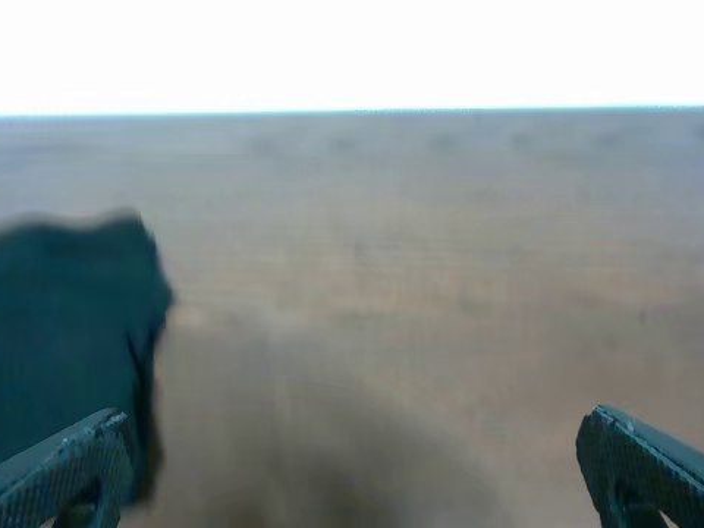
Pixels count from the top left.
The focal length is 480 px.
Pixel 109,255 closer than 20 cm to the lens? Reply YES or NO. NO
From where this photo was taken, how far away is pixel 160,195? 43.1 cm
does pixel 138,376 exceed 10 cm in distance from the camera
Reply YES or NO. YES
Need depth of pixel 408,452 from the camera. 25.5 cm
Which is closer to where the photo was taken from, pixel 590,248 or pixel 471,46? pixel 590,248
Depth of pixel 684,231 from the viewer? 41.7 cm
